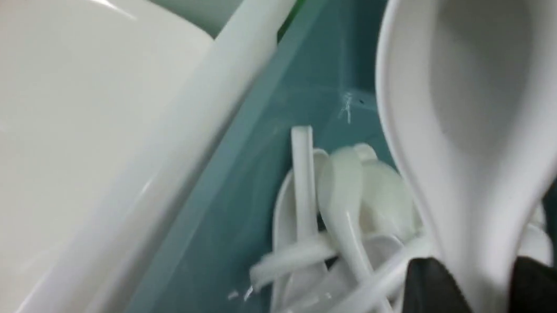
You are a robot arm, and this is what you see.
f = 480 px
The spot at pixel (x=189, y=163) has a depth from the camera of 0.266 meters.
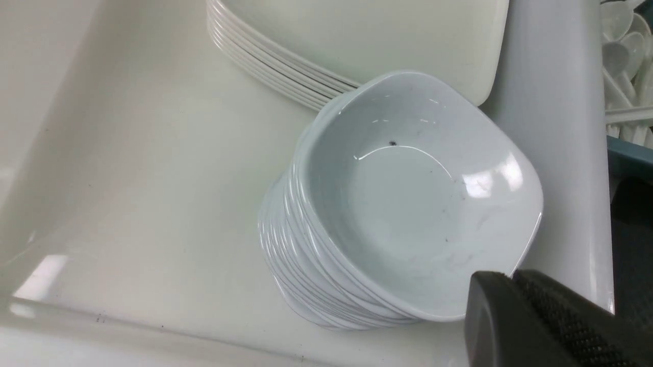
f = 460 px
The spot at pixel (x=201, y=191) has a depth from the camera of 0.354 meters.
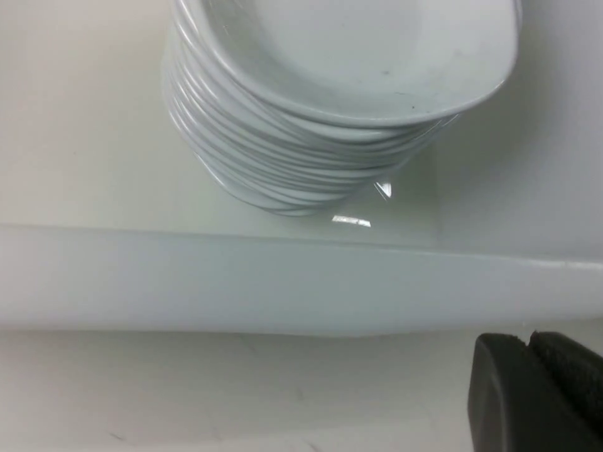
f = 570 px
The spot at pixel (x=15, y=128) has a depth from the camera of 0.301 meters.
